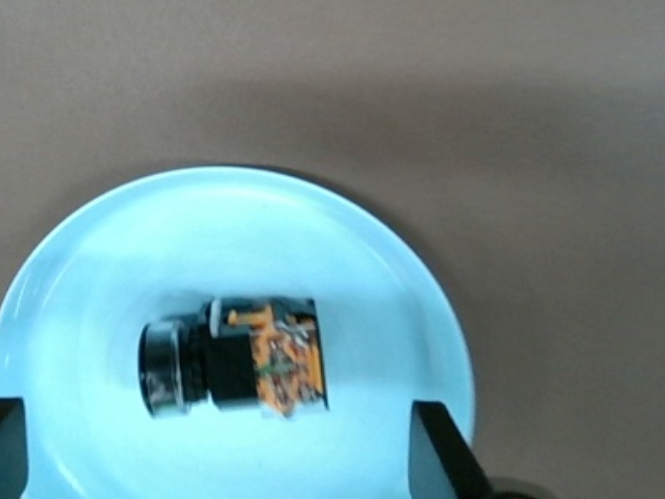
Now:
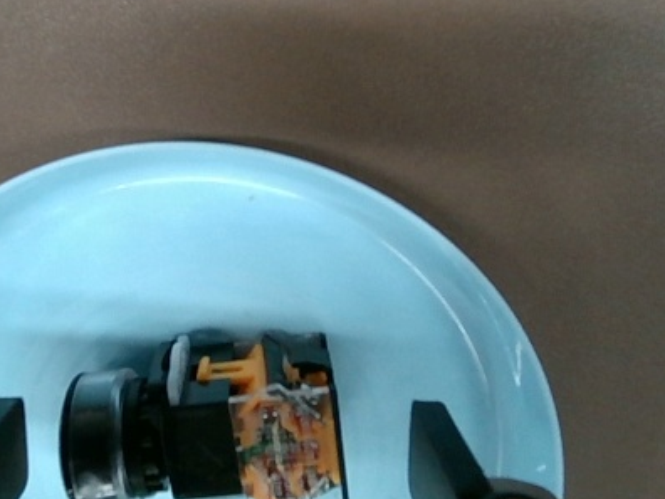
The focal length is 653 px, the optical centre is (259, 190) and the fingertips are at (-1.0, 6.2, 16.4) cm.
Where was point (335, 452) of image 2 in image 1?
[319, 371]
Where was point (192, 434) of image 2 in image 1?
[225, 358]
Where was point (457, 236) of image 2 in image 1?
[405, 234]
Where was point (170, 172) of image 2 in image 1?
[210, 187]
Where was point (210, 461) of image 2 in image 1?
[237, 378]
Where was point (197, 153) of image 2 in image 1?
[228, 176]
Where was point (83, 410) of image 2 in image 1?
[153, 343]
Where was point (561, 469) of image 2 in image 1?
[472, 395]
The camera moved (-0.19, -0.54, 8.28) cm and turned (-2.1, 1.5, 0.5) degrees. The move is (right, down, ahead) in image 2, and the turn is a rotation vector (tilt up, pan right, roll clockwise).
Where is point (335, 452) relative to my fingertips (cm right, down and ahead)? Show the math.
In image 1: (319, 371)
Lens distortion: small
Without the rotation = (319, 371) rotated by (2.1, -1.5, -0.5) degrees = (303, 345)
Parallax in y = 345 - 452 = -107 px
Pixels from centre = 345 - 190 = 155 px
Depth = (focal length * move down - pixels from centre * move ahead) / parallax = (653 * (-0.54) - 155 * 8.28) / (-107) = (-352.62 - 1283.4) / (-107) = -1636.02 / (-107) = 15.3 cm
Right of the camera = (x - centre x) * depth / focal length = (335 - 259) * 15.3 / 653 = 1.8 cm
Down from the camera = (y - centre y) * depth / focal length = (452 - 190) * 15.3 / 653 = 6.1 cm
Offset = (right, down, depth) - fingertips = (1.8, 6.1, 15.3) - (-1.0, 6.2, 16.4) = (2.8, -0.1, -1.1) cm
Would closing now pinch that exact spot? maybe
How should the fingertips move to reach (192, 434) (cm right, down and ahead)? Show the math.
In image 1: (225, 358)
Lens distortion: small
Without the rotation = (225, 358) rotated by (2.1, -1.5, -0.5) degrees = (210, 333)
Parallax in y = 333 - 434 = -101 px
Pixels from centre = 333 - 190 = 143 px
Depth = (focal length * move down - pixels from centre * move ahead) / parallax = (653 * (-0.54) - 143 * 8.28) / (-101) = (-352.62 - 1184.04) / (-101) = -1536.66 / (-101) = 15.2 cm
Right of the camera = (x - centre x) * depth / focal length = (192 - 259) * 15.2 / 653 = -1.6 cm
Down from the camera = (y - centre y) * depth / focal length = (434 - 190) * 15.2 / 653 = 5.7 cm
Offset = (right, down, depth) - fingertips = (-1.6, 5.7, 15.2) - (-1.0, 6.2, 16.4) = (-0.6, -0.5, -1.2) cm
Would closing now pinch that exact spot? yes
